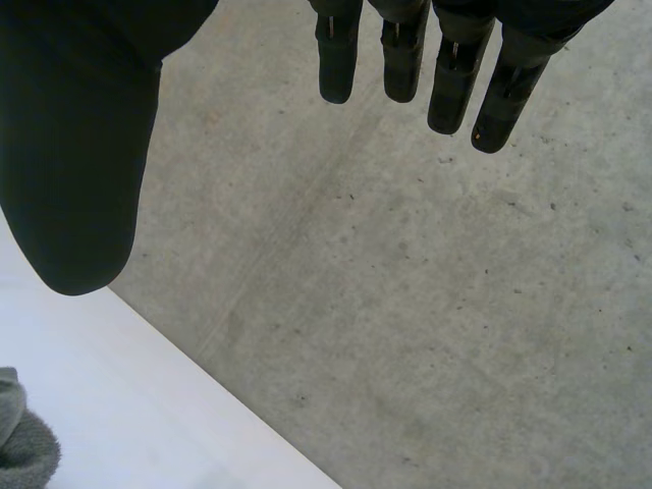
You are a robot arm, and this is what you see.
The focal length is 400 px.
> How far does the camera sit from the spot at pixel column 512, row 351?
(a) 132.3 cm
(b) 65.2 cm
b
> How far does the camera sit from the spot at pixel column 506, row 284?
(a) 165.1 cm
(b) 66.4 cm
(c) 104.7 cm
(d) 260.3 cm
b
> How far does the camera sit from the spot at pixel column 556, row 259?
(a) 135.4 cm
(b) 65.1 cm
b
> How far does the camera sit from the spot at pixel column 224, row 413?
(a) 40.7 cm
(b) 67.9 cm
b
